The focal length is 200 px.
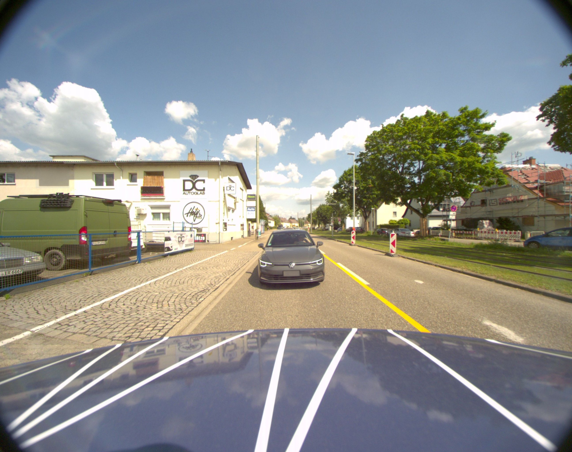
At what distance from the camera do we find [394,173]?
74.8 ft

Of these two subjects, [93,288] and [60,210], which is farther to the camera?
[60,210]

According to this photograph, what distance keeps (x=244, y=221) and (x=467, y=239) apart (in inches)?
1134

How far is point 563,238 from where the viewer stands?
36.9 feet

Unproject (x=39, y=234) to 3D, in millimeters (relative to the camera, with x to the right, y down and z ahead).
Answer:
(-8144, 195, 6611)

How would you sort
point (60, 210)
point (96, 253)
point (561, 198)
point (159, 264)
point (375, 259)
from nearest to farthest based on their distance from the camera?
point (60, 210) → point (96, 253) → point (159, 264) → point (375, 259) → point (561, 198)

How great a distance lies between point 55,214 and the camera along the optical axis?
21.9 ft

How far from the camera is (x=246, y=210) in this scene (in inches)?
1099

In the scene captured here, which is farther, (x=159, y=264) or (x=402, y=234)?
(x=402, y=234)

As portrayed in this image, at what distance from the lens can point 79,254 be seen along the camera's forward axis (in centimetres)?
654

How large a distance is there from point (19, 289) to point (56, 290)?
42.2 inches

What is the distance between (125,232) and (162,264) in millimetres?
1940

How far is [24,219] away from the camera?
6.65 meters

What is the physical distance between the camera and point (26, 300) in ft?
14.8

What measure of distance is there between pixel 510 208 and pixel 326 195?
119 ft

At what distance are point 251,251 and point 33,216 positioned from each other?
31.2ft

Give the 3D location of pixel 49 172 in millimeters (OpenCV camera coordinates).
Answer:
(-21198, -4940, 17959)

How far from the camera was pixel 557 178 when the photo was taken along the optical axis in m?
23.6

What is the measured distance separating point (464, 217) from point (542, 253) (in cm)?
2733

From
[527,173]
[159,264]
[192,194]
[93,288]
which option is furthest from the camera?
[527,173]

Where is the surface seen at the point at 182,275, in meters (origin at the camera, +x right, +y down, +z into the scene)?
(-3.52, 1.60, 6.77)

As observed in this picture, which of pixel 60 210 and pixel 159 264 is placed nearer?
pixel 60 210

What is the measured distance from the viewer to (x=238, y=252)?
1325 cm
